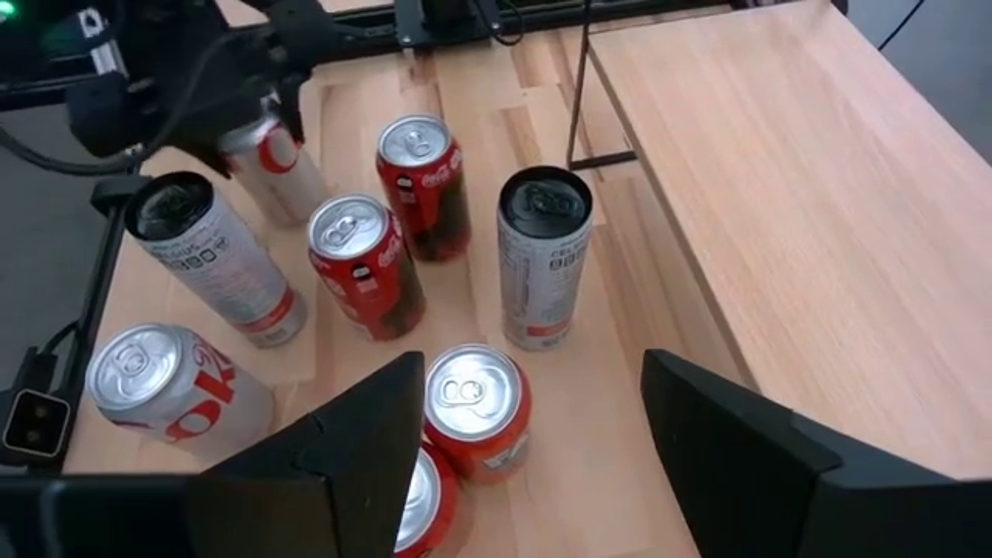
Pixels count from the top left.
[request] If a horizontal line sweeps up the photo from its bottom edge, which would it touch first, the silver-topped can located at (476, 400) or the black-topped can located at (546, 196)?
[reply] the silver-topped can
[request] Which side of the red-and-silver can located at (360, 254), left or right in the camera view, faces away from the black-topped can located at (546, 196)?
[reply] left
[request] Which way would a fan aimed from the red-and-silver can located at (360, 254) at the black-topped can located at (546, 196) push the air, left or right as seen by the camera?
[reply] right
